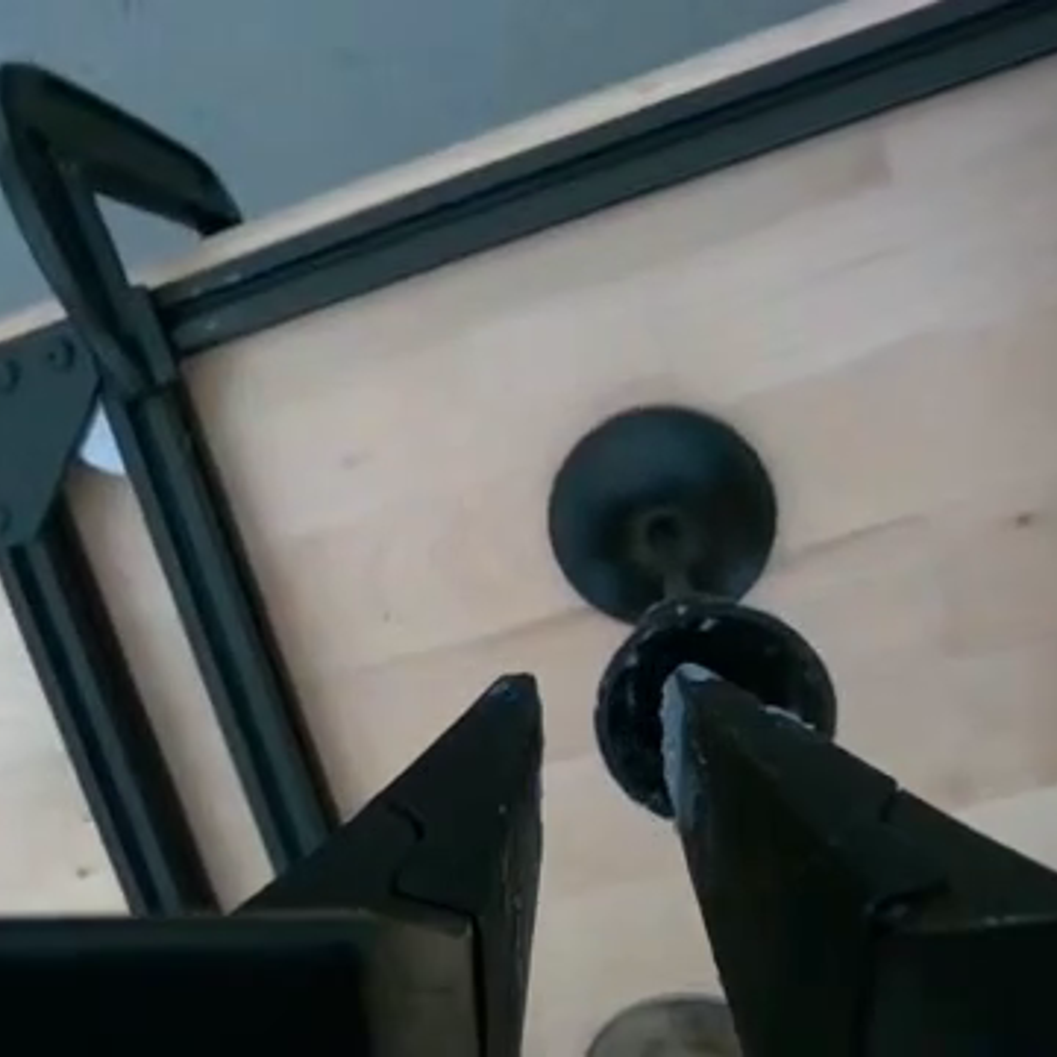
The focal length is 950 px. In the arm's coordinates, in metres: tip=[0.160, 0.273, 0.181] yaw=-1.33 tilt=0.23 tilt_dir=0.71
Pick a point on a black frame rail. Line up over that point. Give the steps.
Black frame rail: at (77, 151)
Where the gripper would land: (606, 521)
Error right in the picture ≈ -0.145 m
Error up in the picture ≈ 0.104 m
Picture right, in the arm's axes = (cos(yaw), sin(yaw)) = (cos(-1.33), sin(-1.33)) = (0.238, -0.971)
Picture up, in the arm's axes = (-sin(yaw), cos(yaw)) = (0.971, 0.238)
Move = error right * picture right + error up * picture up = -0.145 * (0.238, -0.971) + 0.104 * (0.971, 0.238) = (0.066, 0.166) m
Target = tip + move = (0.160, 0.273) + (0.066, 0.166) = (0.226, 0.439) m
Length of the move = sqrt(0.066^2 + 0.166^2) = 0.179 m
Lined up before moving (within 0.02 m)? 0.179 >= 0.02, so no
